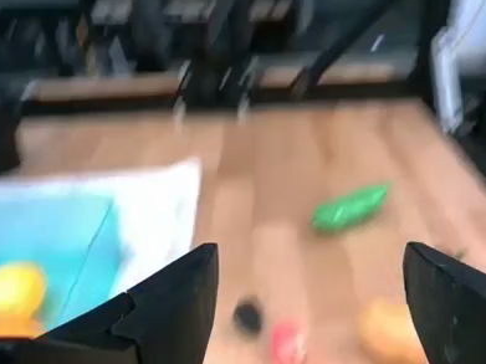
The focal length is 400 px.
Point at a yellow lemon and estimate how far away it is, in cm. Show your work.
Pixel: (9, 291)
Opposite edges: (4, 265), (8, 319)
Size in pixels = √((8 - 4)² + (319 - 265)²) = 54 px
Real size ≈ 4.3 cm
Distance = focal length · real size / size in pixels = 400 · 4.3 / 54 = 31.9 cm
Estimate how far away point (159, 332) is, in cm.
7.2
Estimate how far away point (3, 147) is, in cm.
53.0
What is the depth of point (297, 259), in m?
0.398
